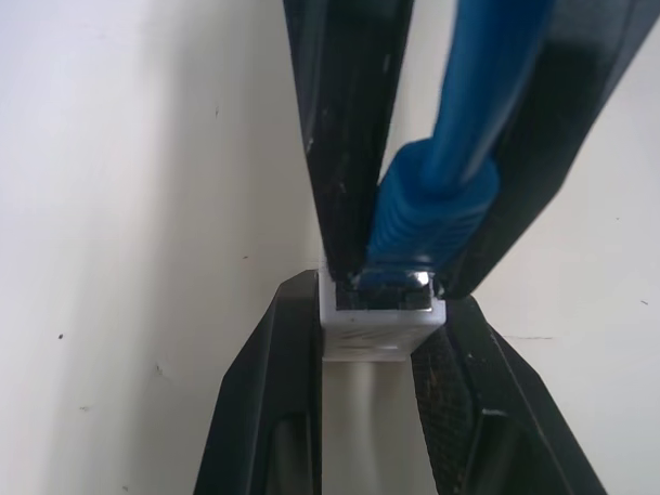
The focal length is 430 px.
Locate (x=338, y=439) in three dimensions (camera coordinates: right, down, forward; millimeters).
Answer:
(2, 42, 93)

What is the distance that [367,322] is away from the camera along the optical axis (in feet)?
0.234

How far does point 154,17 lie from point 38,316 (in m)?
0.097

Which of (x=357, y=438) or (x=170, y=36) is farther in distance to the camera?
(x=170, y=36)

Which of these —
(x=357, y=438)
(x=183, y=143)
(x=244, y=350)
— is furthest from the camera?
(x=183, y=143)

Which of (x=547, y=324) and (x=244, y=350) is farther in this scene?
(x=547, y=324)

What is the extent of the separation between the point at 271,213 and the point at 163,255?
30mm

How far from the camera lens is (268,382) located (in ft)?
0.203

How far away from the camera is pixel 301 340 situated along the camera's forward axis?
0.067m

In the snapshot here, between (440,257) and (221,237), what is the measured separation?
0.218ft

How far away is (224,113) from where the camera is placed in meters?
0.123

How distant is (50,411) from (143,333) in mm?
27

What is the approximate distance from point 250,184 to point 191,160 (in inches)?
0.74

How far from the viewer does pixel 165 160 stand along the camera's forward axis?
4.65 inches

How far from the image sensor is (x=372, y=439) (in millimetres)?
93

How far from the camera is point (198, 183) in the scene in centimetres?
11.6

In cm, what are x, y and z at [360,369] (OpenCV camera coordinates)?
(0.7, 2.8, 9.7)

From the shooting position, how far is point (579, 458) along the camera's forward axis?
2.25 inches

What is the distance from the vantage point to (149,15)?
134 millimetres

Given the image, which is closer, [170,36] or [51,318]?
[51,318]

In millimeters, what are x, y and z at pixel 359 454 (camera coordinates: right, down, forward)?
(6, 45, 93)

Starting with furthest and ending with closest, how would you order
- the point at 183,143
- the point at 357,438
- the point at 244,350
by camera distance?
the point at 183,143 > the point at 357,438 > the point at 244,350

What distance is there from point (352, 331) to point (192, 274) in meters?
0.051
